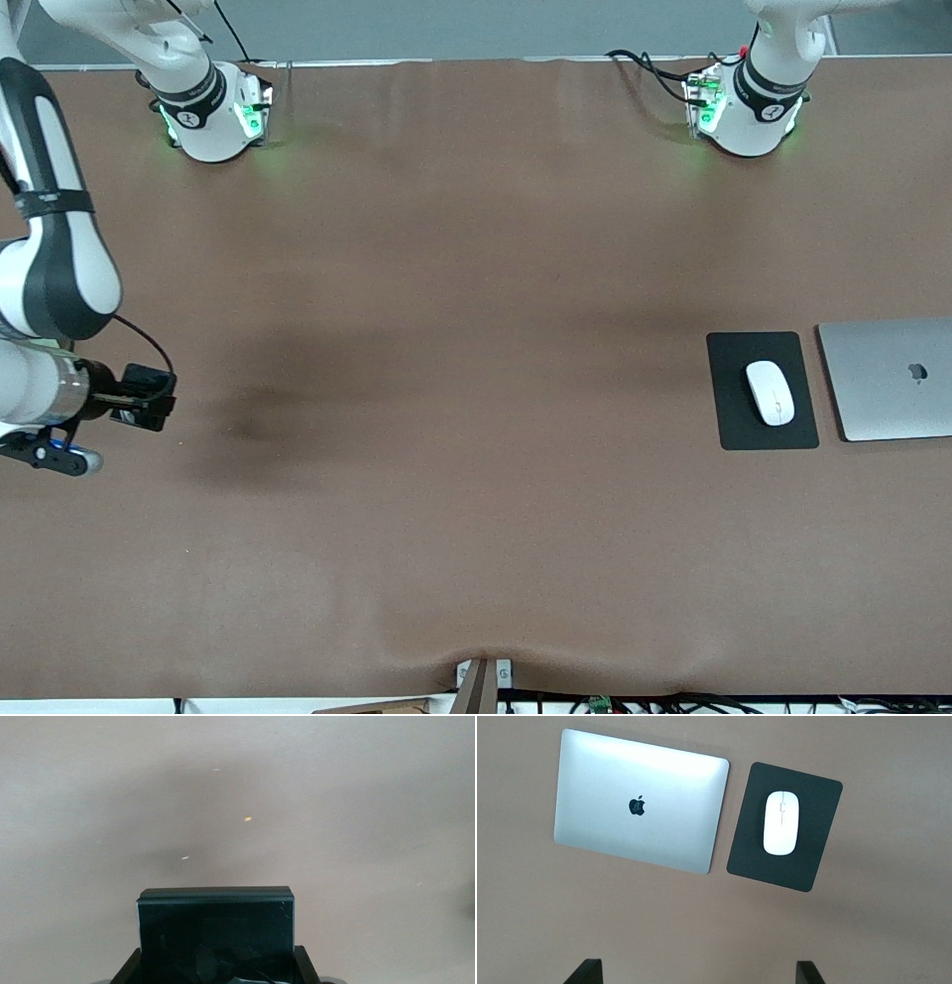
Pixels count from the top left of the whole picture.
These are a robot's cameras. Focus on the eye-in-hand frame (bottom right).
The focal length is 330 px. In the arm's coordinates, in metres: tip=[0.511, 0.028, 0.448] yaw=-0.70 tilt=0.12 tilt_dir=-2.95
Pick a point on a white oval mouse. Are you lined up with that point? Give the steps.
White oval mouse: pixel (781, 822)
Going straight down, the gripper lands at: (732, 842)
Gap right in the image ≈ 0.085 m
Gap up in the image ≈ 0.039 m
Image right, in the arm's axes = (cos(yaw), sin(yaw)) = (cos(-0.70), sin(-0.70)) = (0.765, -0.644)
Image up, in the arm's axes = (-sin(yaw), cos(yaw)) = (0.644, 0.765)
Move = gap right · image right + gap up · image up = 0.085 · (0.765, -0.644) + 0.039 · (0.644, 0.765) = (0.090, -0.025) m
Goal = tip + move = (0.511, 0.028) + (0.090, -0.025) = (0.601, 0.003) m
Length of the move = √(0.090² + (-0.025)²) = 0.093 m
Lined up (within 0.02 m)? 0.093 ≥ 0.02, so no
